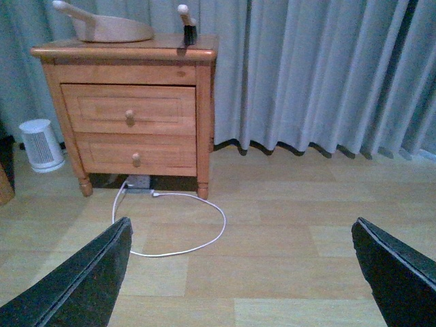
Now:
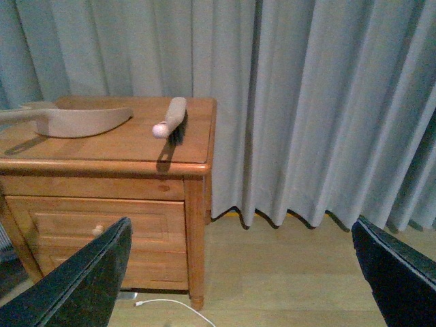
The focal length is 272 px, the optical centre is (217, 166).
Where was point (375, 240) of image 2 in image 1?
on the gripper
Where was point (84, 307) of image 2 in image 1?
on the gripper
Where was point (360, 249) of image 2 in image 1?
on the gripper
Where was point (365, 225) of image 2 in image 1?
on the gripper
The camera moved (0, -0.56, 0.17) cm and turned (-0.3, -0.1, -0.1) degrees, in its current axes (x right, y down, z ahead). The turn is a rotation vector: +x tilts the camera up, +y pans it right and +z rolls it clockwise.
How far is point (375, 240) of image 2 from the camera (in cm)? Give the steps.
Same point in image 1: it moves with the camera, so can't triangulate
Depth by eye ≈ 8.6 cm
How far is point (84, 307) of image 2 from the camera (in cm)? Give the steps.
Same point in image 1: it moves with the camera, so can't triangulate
Depth by eye ≈ 7.2 cm
